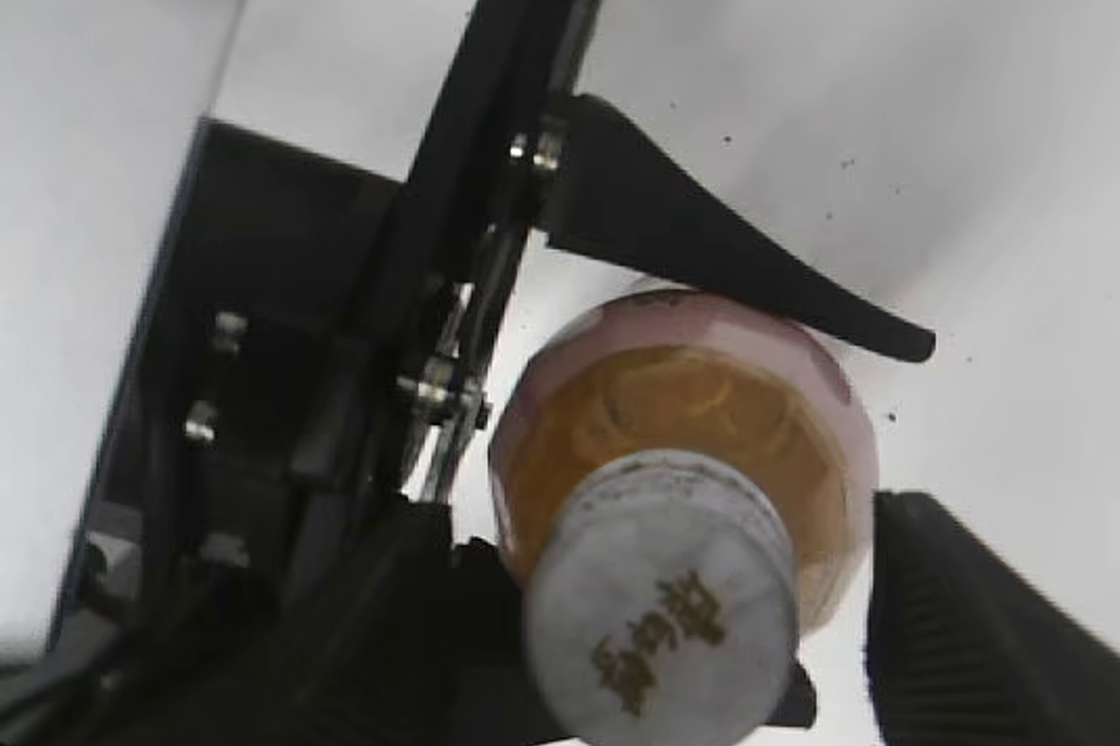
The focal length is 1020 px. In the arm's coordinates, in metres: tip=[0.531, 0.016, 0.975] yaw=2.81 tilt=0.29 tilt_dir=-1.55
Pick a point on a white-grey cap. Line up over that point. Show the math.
White-grey cap: pixel (660, 608)
Spot straight below the gripper: (665, 576)
Offset right in the image: about 0.001 m
Offset up in the image: about 0.003 m
Image right, in the arm's axes = (cos(yaw), sin(yaw)) = (cos(2.81), sin(2.81)) = (-0.946, 0.326)
Image up, in the arm's axes = (-sin(yaw), cos(yaw)) = (-0.326, -0.946)
Move = offset right * image right + offset up * image up = 0.001 * (-0.946, 0.326) + 0.003 * (-0.326, -0.946) = (-0.002, -0.003) m
New position = tip + move = (0.531, 0.016) + (-0.002, -0.003) = (0.529, 0.013) m
Length of the move = sqrt((-0.002)^2 + (-0.003)^2) = 0.004 m
Lined up to begin with (within 0.02 m)? 0.004 < 0.02, so yes
